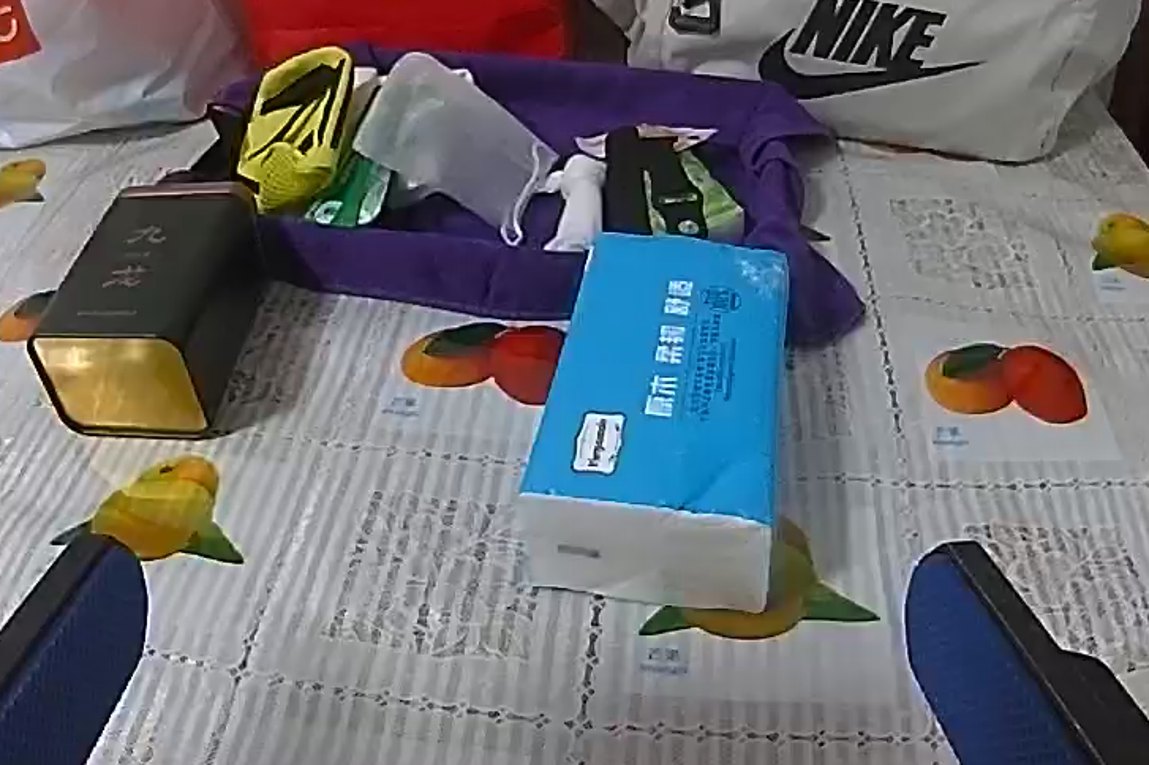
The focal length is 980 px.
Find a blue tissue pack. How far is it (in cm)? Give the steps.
Position in the image: (659, 419)
Edges: (546, 403), (781, 435)
Apparent span = √((781 − 546)² + (435 − 403)²) = 237 px
Physical span ≈ 8.6 cm
Depth = focal length × physical span ÷ apparent span = 980 × 8.6 ÷ 237 = 35.6 cm
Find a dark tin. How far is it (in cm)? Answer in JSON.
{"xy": [146, 324], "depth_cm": 39.4}
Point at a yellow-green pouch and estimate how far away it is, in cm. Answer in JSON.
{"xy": [296, 135], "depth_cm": 54.2}
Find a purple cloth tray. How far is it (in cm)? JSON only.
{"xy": [414, 277], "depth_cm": 48.6}
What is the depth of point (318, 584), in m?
0.36
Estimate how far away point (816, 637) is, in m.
0.33
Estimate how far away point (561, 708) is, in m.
0.31
